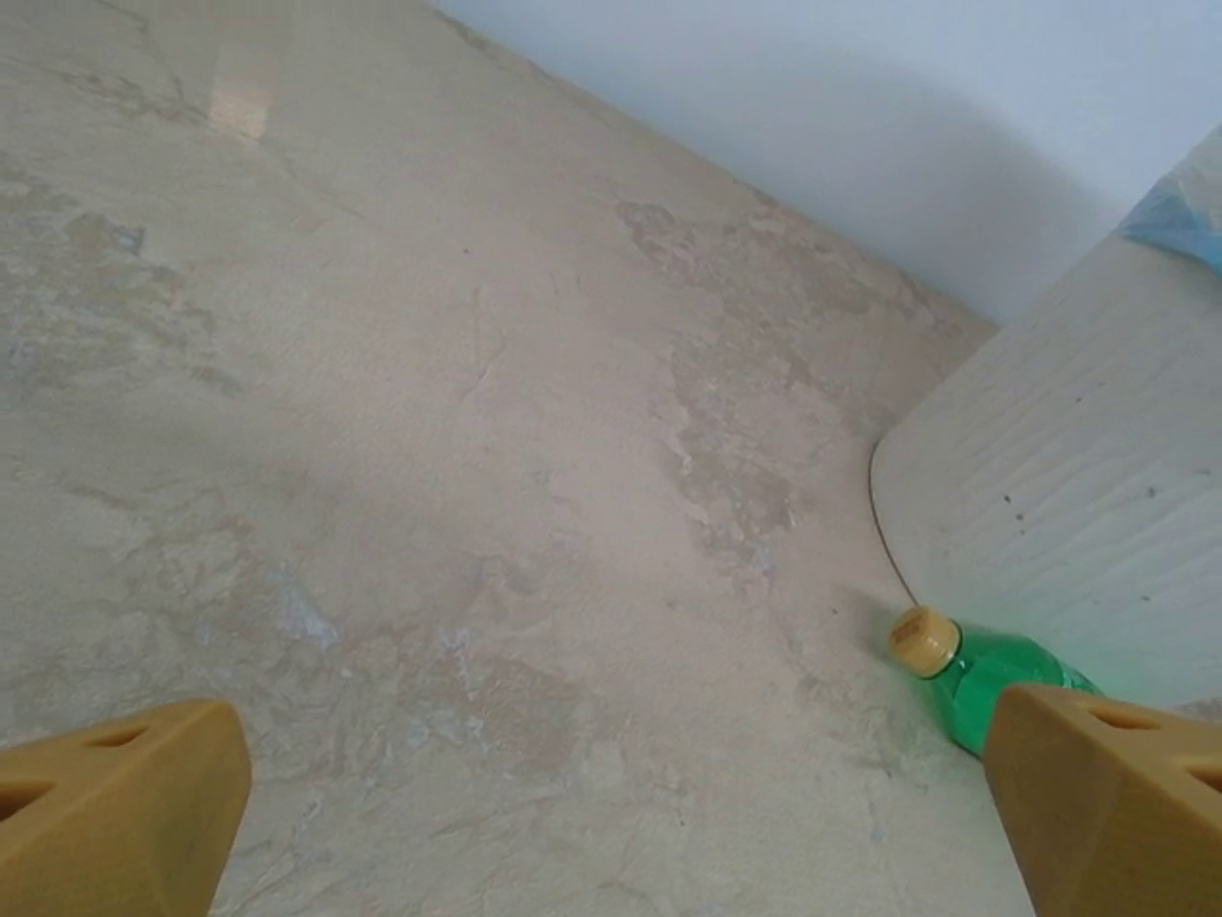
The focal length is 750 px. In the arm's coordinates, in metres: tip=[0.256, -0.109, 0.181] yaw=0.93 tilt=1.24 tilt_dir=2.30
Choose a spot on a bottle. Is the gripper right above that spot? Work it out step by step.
Bottle: pixel (974, 669)
Spot straight below the gripper: below the picture
Offset right in the picture: about 0.271 m
Offset up in the picture: about 0.122 m
Picture right, in the arm's axes = (cos(yaw), sin(yaw)) = (cos(0.93), sin(0.93)) = (0.598, 0.802)
Picture up, in the arm's axes = (-sin(yaw), cos(yaw)) = (-0.802, 0.598)
Move = offset right * picture right + offset up * picture up = 0.271 * (0.598, 0.802) + 0.122 * (-0.802, 0.598) = (0.064, 0.290) m
Target = tip + move = (0.256, -0.109) + (0.064, 0.290) = (0.320, 0.181) m
Distance to move = sqrt(0.064^2 + 0.290^2) = 0.297 m
Lined up (within 0.02 m)? 0.297 >= 0.02, so no
